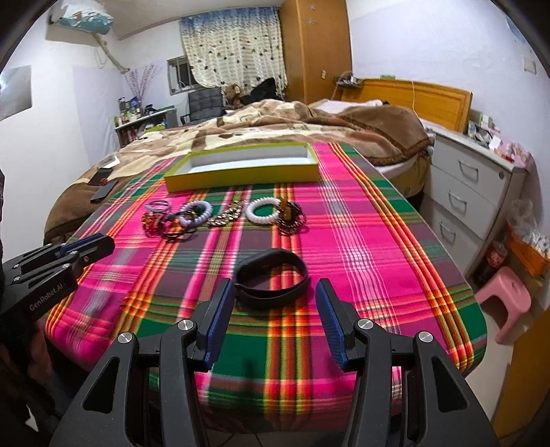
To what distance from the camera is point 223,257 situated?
215mm

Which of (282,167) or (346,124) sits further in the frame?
(346,124)

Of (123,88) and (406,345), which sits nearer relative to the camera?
(406,345)

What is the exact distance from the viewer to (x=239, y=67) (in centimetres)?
210.3

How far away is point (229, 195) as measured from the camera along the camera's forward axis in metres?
0.328

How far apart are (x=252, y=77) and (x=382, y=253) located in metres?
2.890

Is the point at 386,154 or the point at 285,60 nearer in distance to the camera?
the point at 386,154

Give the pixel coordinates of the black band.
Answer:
(272, 278)

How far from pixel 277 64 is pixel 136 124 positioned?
1.945 m

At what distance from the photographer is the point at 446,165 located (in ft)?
2.027

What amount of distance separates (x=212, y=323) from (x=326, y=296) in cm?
5.5

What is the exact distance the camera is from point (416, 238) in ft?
0.709

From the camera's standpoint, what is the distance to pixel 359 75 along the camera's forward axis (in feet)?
5.104

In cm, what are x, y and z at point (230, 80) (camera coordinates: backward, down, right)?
(-218.4, -193.0, -55.6)

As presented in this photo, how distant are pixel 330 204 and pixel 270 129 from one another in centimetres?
88.9

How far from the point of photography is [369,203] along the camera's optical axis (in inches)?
11.25

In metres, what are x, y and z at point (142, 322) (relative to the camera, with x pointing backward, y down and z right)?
(-0.149, 0.081, -0.116)

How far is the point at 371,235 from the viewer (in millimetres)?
228
